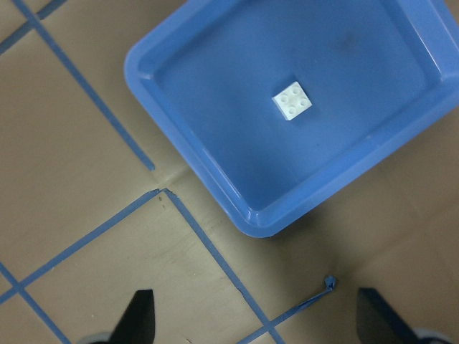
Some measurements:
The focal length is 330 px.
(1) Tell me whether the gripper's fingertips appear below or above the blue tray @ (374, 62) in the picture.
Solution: below
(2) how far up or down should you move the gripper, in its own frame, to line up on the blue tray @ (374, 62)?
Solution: up: 6.4 in
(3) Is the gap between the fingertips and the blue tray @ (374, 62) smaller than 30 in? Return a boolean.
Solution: true
